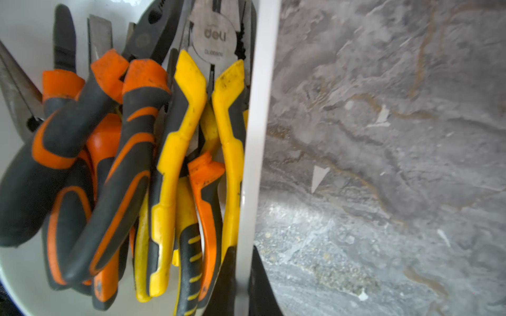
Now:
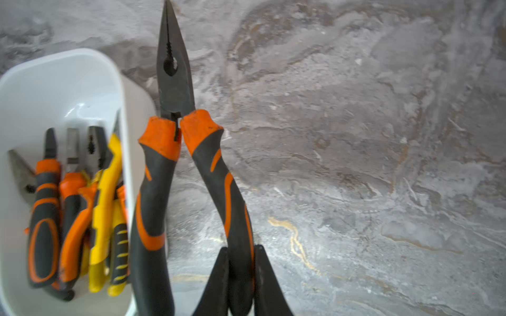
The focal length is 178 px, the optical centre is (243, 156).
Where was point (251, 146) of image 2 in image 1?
[420, 146]
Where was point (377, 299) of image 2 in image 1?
out of view
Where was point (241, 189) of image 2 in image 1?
[370, 212]
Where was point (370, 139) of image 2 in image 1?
out of view
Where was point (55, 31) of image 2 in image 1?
out of view
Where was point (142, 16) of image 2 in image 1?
out of view
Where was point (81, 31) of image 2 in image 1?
out of view
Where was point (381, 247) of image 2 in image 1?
out of view
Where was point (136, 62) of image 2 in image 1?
out of view
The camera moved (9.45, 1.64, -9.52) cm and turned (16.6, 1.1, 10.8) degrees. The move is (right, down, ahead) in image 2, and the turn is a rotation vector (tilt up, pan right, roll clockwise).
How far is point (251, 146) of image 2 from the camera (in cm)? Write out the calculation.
Same point in image 1: (420, 146)
Lens distortion: small
With the camera's turn undone = (420, 146) rotated by (-16.6, -1.1, -10.8) degrees = (413, 165)
Shift in x = 413 − 251 = 162 px
Pixels from centre = 413 − 243 = 170 px
Depth = (focal length × move right − pixels from centre × move ahead) ÷ shift = (178 × 9.45 − 170 × (-9.52)) ÷ 162 = (1682.1 − (-1618.4)) ÷ 162 = 3300.5 ÷ 162 = 20.4 cm
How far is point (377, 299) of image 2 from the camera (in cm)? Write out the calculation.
Same point in image 1: out of view, so can't triangulate
Depth by eye ≈ 17.9 cm
